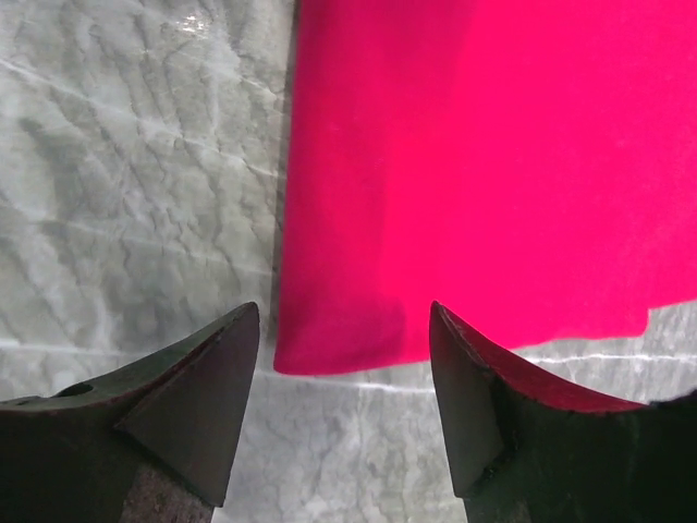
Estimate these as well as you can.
The z-distance from the camera to pixel <170, 258> is 0.138 m.
The z-distance from the camera to pixel <681, 435> is 0.036 m.
The z-distance from the camera to pixel <436, 430> is 0.231 m.
The z-distance from the camera to pixel <255, 218> is 0.147 m.
The z-distance from the camera to pixel <204, 359> is 0.096 m.
